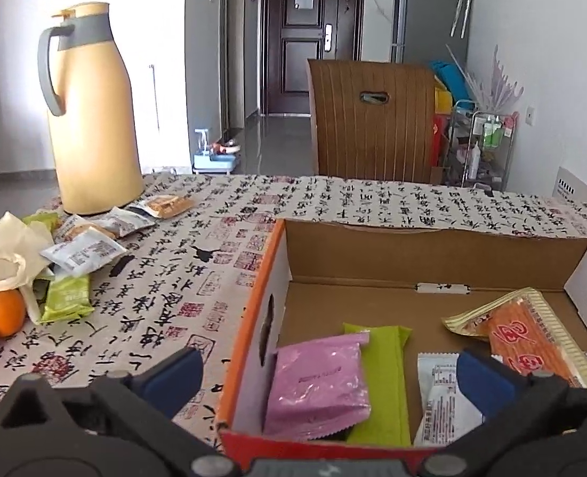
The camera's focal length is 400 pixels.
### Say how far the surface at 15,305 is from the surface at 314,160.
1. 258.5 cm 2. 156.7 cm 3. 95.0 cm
3

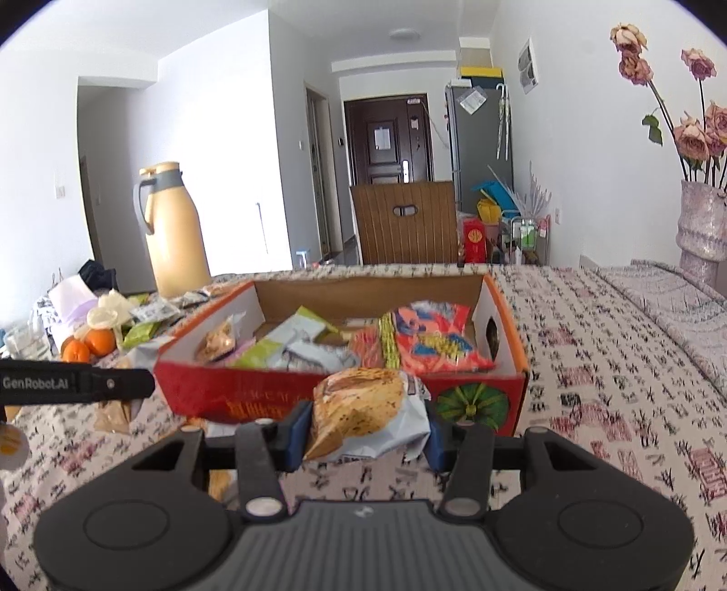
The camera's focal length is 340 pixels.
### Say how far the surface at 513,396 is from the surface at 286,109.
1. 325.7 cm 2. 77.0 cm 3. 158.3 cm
1

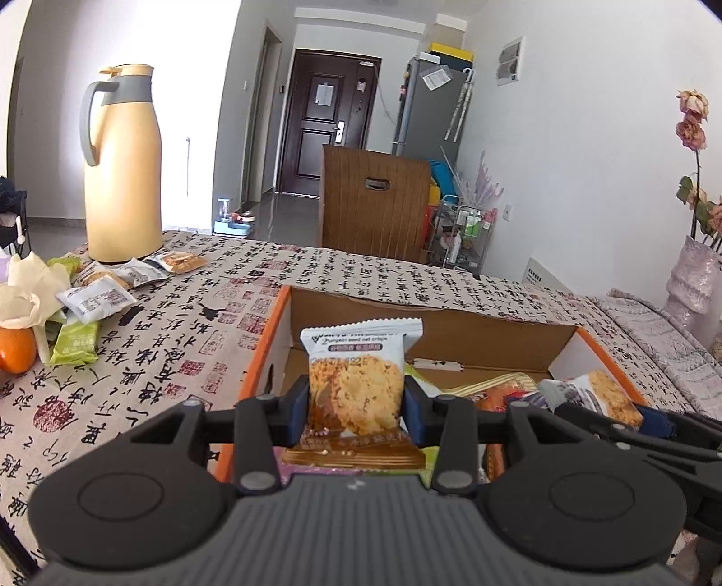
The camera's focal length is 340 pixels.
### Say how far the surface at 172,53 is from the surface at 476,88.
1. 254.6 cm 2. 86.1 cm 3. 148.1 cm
1

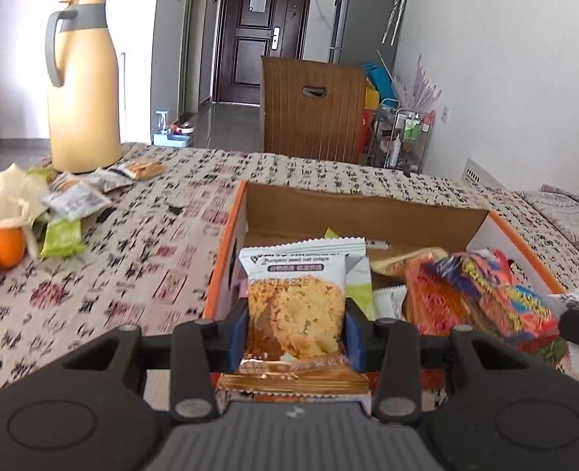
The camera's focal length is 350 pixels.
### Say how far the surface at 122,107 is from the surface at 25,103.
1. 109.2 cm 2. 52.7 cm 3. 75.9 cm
1

